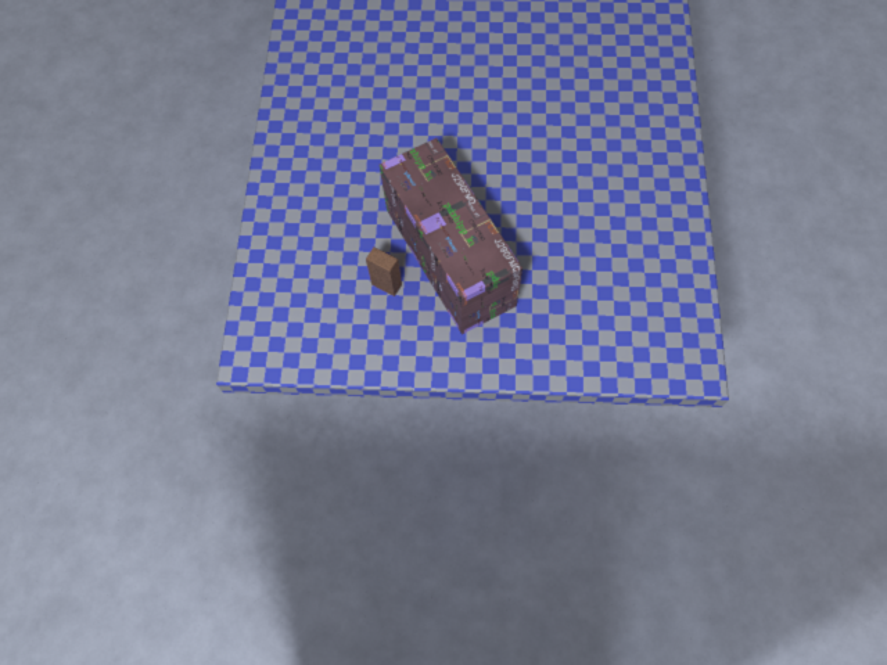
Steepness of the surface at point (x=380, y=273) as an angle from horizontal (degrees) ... 89°
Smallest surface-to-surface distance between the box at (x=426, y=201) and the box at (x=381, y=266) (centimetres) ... 2.8 cm
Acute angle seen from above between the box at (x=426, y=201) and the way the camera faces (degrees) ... 26°
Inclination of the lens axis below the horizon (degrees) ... 67°
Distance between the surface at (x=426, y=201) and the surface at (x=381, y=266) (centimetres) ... 7.8 cm
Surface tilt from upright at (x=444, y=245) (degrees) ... 90°
